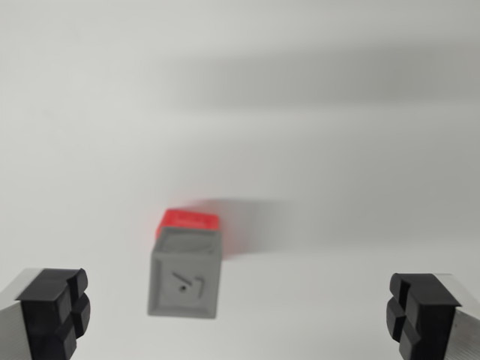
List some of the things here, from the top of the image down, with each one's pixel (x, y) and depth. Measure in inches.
1. red block: [172, 217]; 14.5 in
2. gray cube: [185, 265]; 11.3 in

